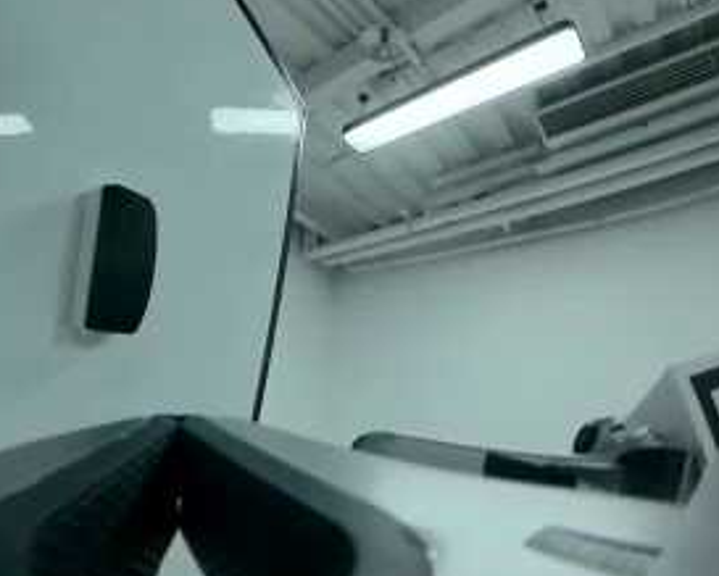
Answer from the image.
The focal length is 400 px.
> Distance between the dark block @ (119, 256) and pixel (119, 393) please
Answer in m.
0.1 metres
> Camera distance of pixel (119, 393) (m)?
0.3 metres
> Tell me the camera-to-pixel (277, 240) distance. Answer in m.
0.6 metres
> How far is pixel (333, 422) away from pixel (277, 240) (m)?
2.8 metres
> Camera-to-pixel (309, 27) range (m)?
1.7 metres
